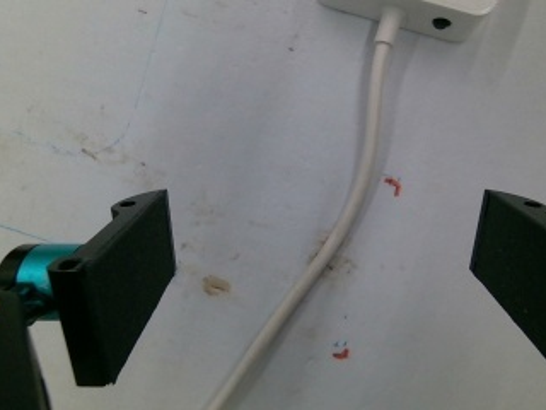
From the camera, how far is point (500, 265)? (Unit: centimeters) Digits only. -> 9
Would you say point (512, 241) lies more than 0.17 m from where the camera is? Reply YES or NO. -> NO
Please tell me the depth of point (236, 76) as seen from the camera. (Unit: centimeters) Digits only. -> 21
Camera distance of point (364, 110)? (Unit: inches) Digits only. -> 8
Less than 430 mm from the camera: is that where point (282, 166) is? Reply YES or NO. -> YES
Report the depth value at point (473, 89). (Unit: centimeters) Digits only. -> 19
